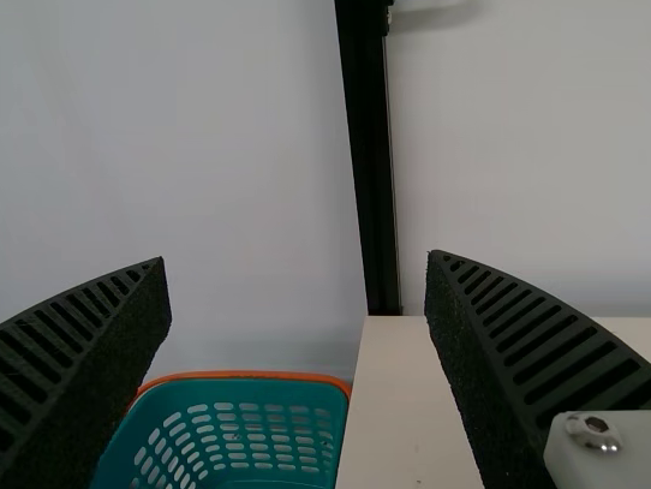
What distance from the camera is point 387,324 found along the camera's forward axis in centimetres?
55.3

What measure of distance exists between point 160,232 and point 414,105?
0.376 meters

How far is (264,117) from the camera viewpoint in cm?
53.7

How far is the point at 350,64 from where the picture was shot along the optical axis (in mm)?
463

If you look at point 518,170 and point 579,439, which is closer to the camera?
point 579,439

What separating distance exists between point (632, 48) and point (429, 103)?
19.8 cm

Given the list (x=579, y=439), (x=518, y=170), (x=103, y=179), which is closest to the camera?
(x=579, y=439)

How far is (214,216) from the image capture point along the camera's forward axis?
61.8cm

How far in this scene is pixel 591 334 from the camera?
9.1 centimetres

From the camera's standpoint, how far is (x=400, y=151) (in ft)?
1.778

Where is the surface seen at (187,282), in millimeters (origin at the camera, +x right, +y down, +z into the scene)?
(-201, 56, 686)

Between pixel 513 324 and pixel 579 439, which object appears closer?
pixel 579 439

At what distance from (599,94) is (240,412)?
56.0 centimetres

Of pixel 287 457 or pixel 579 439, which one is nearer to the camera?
pixel 579 439

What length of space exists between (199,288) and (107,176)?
7.84 inches

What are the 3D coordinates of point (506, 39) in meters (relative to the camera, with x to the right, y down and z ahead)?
(0.180, -0.205, 0.466)

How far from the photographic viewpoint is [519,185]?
0.537 metres

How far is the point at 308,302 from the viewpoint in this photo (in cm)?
67.0

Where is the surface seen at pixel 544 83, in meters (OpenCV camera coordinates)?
(0.225, -0.166, 0.479)

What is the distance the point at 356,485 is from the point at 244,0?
1.549 feet

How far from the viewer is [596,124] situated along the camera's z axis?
49.0cm

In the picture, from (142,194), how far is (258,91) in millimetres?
218

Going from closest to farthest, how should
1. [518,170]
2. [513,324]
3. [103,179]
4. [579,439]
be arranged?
[579,439], [513,324], [518,170], [103,179]
